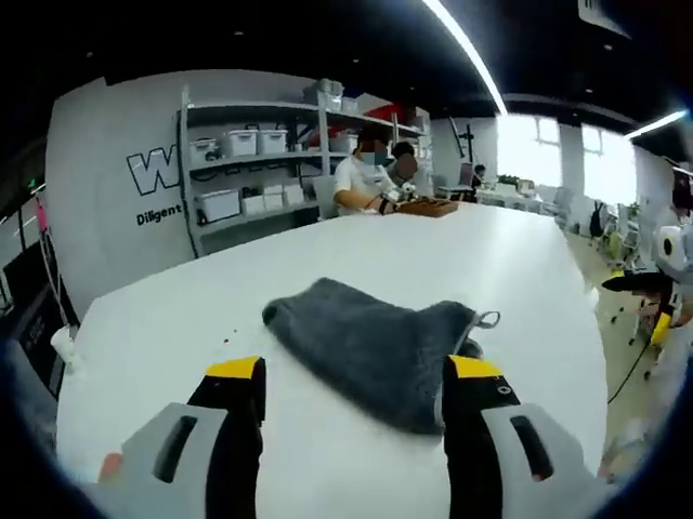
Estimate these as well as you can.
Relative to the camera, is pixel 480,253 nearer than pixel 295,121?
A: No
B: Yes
B: Yes
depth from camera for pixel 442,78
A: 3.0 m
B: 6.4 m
A: 3.0 m
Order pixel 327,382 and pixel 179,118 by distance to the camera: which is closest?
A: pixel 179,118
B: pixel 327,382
B: pixel 327,382
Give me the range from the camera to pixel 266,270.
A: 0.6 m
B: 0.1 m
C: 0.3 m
A: 0.6 m
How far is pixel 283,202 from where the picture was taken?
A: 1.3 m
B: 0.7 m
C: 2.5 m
C: 2.5 m
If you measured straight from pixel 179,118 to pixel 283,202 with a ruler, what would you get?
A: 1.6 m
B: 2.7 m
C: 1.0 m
A: 1.6 m
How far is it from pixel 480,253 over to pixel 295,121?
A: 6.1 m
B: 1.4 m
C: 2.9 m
C: 2.9 m
